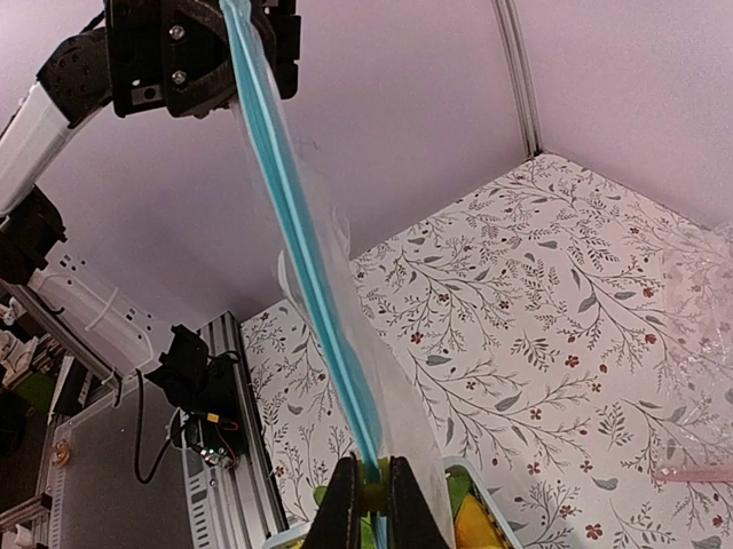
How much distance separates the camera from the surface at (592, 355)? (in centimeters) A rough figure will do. 40cm
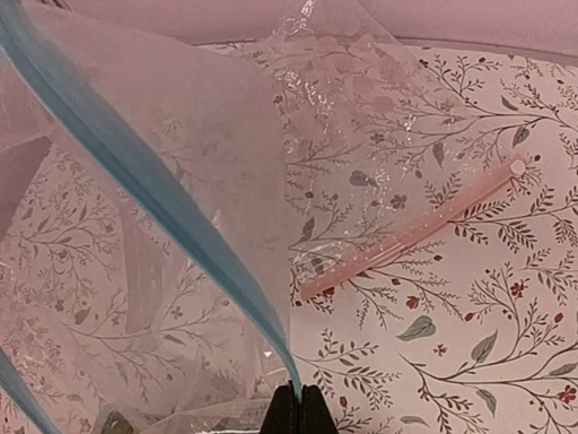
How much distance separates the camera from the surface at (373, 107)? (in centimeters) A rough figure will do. 42cm
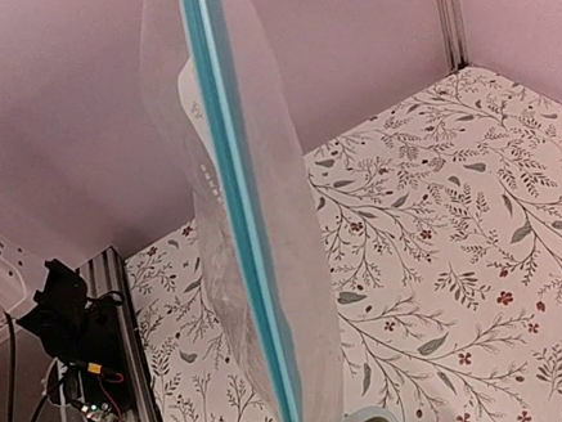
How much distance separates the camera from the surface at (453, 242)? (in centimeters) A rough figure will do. 48cm
